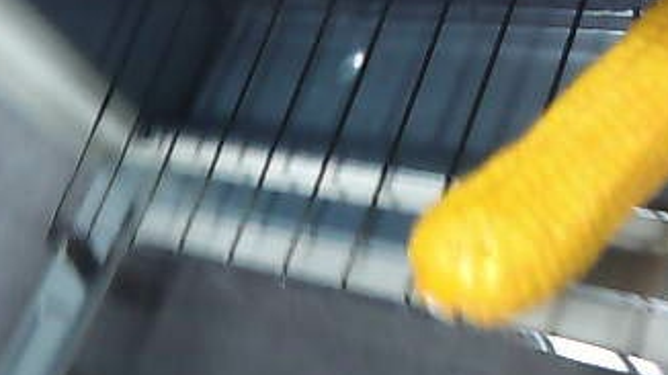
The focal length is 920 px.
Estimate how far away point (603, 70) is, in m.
0.244
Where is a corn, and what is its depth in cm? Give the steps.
Pixel: (529, 220)
Opposite edges: (567, 87), (659, 189)
Size in the image = sqrt((659 - 567)**2 + (189 - 87)**2) = 137 px
True size ~ 3.6 cm
Distance from the camera = focal length * true size / size in the image = 920 * 3.6 / 137 = 24.2 cm
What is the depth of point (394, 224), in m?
0.392
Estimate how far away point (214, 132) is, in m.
0.428
